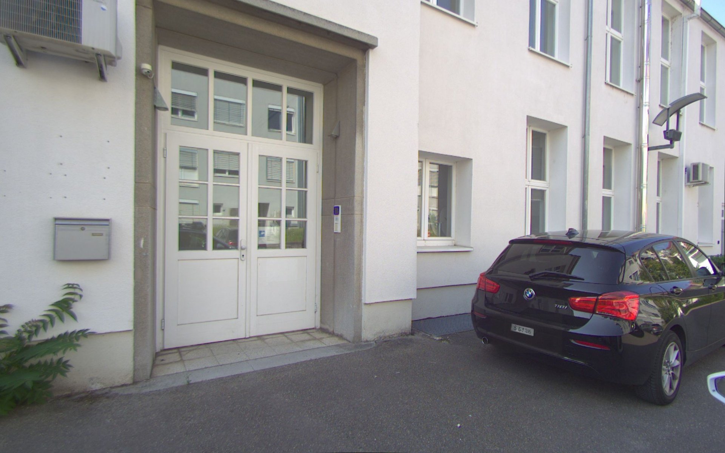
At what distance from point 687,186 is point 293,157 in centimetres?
1245

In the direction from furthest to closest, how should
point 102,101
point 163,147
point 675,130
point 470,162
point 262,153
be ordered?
point 675,130 → point 470,162 → point 262,153 → point 163,147 → point 102,101

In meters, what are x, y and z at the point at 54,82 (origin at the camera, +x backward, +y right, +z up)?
(-2.92, -2.44, 1.11)

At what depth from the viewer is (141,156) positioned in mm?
3312

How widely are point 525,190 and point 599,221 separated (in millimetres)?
3595

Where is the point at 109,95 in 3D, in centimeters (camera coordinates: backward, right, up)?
(-311, -214, 107)

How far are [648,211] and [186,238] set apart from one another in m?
11.5

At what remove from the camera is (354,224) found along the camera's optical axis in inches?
179

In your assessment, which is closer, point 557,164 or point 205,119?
point 205,119

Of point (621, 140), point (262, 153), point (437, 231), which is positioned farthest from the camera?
point (621, 140)

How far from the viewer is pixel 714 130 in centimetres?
1245

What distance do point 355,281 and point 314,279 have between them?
2.65 ft

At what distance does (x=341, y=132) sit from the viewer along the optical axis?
4.73 meters

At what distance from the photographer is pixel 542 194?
8.05m

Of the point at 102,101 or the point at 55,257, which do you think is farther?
the point at 102,101

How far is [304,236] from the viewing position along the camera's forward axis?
16.4 feet

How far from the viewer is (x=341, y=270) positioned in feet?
15.2

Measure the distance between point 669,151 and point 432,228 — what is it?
835cm

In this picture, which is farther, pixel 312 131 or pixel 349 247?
pixel 312 131

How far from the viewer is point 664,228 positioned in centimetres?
1086

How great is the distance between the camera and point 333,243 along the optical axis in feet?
15.8

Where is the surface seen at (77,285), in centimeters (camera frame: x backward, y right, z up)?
(-303, -234, -44)

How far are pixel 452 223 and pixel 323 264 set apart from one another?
2.73 meters
